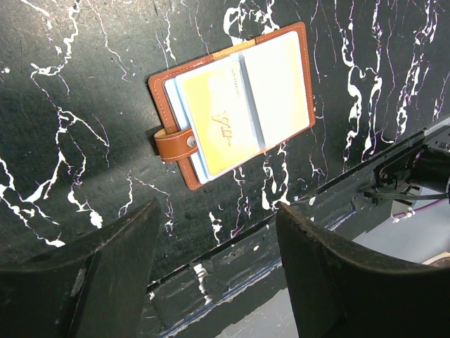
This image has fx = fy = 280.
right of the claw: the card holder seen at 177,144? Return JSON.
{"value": false}
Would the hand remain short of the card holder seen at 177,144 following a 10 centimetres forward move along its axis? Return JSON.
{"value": false}
